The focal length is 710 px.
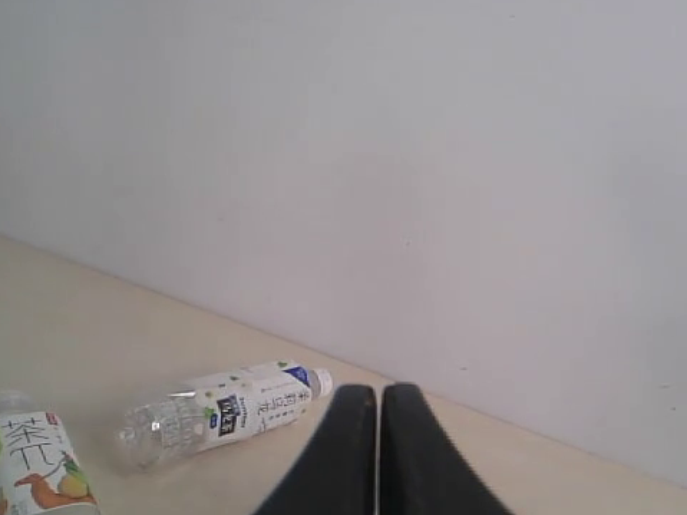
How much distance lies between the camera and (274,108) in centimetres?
78.5

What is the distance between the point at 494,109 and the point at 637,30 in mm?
144

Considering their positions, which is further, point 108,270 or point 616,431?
point 108,270

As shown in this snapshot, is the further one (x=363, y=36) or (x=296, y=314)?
(x=296, y=314)

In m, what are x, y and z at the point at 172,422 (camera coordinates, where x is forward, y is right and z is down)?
(0.588, -0.138, 0.134)

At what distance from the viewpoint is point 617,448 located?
29.02 inches

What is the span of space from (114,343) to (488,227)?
0.427 meters

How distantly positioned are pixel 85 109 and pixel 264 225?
27.6cm

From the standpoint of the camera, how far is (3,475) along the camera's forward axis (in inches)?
19.43

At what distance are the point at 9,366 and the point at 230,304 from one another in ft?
0.846

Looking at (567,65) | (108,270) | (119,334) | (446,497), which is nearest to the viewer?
(446,497)

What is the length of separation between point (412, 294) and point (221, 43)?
1.149 ft

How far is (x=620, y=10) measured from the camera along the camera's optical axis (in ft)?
2.011

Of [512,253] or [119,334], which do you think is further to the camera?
[119,334]

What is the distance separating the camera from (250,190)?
830mm

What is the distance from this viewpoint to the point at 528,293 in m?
0.727

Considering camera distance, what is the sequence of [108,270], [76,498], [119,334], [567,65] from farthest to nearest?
1. [108,270]
2. [119,334]
3. [567,65]
4. [76,498]

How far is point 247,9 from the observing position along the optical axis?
2.503 ft

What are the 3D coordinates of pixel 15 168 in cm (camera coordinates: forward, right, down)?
(97.3, -43.9, -12.0)

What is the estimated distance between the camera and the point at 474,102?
0.692 m

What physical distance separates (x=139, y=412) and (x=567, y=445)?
44.4 centimetres

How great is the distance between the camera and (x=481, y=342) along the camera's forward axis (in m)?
0.765

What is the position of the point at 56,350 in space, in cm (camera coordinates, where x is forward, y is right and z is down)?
(76.4, -30.0, 9.7)
